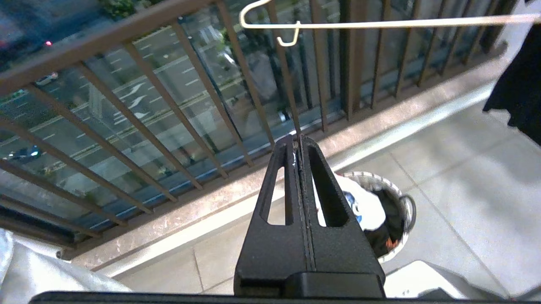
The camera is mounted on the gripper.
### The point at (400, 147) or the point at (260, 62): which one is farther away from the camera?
The point at (400, 147).

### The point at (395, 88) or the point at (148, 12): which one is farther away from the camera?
The point at (395, 88).

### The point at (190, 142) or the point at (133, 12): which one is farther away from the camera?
The point at (190, 142).

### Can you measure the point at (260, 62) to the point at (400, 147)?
896 millimeters.

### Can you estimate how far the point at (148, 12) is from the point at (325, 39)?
553 millimeters.

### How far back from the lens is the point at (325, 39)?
932 millimeters.

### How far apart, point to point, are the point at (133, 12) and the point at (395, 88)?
1056 millimeters.

